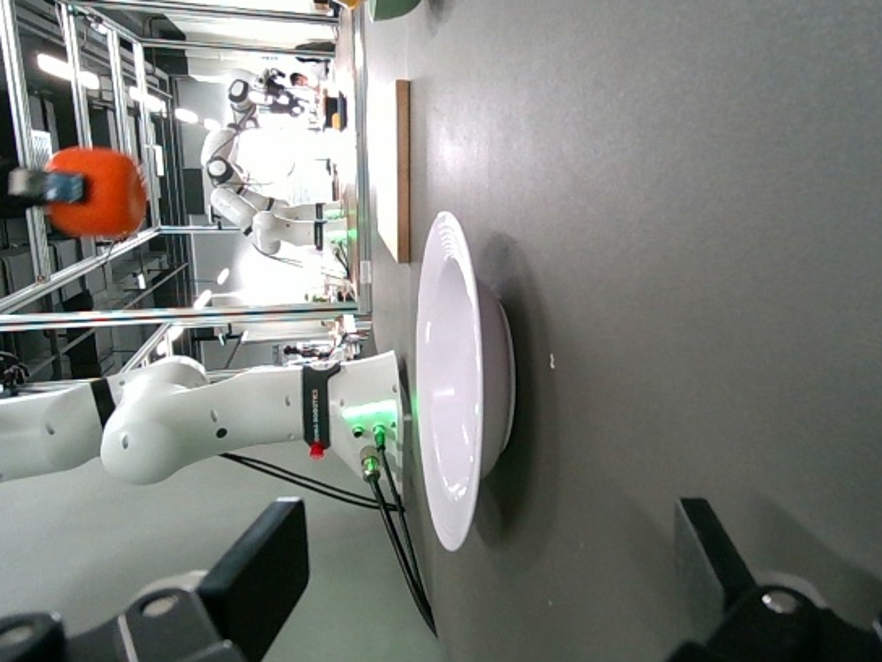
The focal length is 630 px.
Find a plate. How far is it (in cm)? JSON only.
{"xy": [456, 383], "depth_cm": 47.9}
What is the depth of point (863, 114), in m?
0.13
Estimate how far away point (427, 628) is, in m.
0.78
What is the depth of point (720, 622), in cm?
10.3
